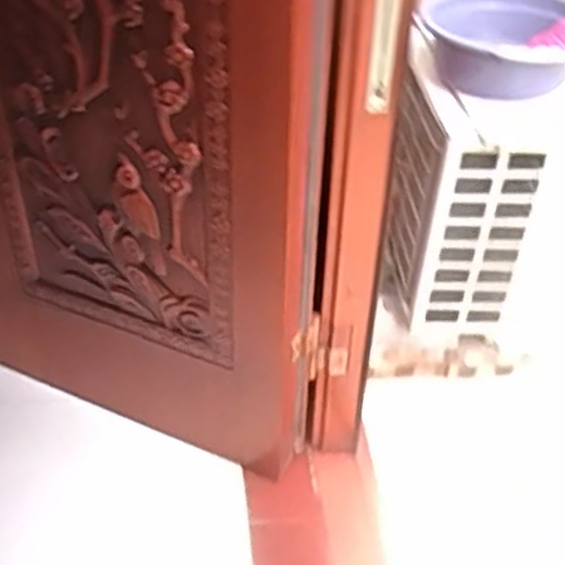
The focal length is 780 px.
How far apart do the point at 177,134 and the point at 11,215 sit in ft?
1.760

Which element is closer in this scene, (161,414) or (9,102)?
(9,102)

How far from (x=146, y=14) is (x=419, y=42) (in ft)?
2.663

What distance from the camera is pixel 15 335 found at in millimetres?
2017

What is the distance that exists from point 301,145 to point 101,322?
28.08 inches

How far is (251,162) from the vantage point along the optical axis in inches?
48.73

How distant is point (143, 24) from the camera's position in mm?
1123

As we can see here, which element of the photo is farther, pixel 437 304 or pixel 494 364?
pixel 494 364

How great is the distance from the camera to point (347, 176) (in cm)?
131.7

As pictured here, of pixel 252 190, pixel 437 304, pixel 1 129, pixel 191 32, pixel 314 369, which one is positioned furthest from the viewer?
pixel 437 304

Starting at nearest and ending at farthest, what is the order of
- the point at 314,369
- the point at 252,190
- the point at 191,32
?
the point at 191,32
the point at 252,190
the point at 314,369

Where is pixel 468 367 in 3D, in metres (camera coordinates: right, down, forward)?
(0.451, 0.201, 2.070)

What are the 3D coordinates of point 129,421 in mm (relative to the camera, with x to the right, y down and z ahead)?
(-377, 337, 1936)

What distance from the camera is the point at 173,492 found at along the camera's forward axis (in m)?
1.827

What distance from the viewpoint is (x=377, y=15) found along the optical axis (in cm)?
111.8

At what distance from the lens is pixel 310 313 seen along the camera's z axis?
60.13 inches

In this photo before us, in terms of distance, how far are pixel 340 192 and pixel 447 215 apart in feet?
1.362

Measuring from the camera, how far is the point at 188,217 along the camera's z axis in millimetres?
1367

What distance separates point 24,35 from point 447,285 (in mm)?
1056

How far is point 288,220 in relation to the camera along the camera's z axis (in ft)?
4.366

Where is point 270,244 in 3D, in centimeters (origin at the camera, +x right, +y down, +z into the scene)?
(-2.3, -6.8, 137.5)

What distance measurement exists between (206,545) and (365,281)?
698 mm

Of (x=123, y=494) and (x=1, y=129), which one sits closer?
(x=1, y=129)
